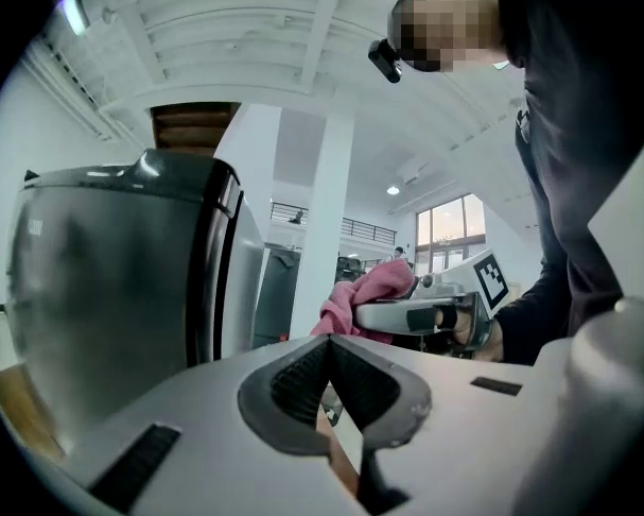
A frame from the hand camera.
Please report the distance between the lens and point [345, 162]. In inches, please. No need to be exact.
Point [345, 162] sits about 42 in away.
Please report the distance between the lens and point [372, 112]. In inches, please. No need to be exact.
Point [372, 112] sits about 48 in away.
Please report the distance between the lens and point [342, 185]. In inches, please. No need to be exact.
Point [342, 185] sits about 41 in away.
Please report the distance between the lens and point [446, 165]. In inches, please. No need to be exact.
Point [446, 165] sits about 62 in away.
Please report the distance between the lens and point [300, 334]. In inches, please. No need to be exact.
Point [300, 334] sits about 36 in away.
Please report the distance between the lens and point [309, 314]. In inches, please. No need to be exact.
Point [309, 314] sits about 37 in away.
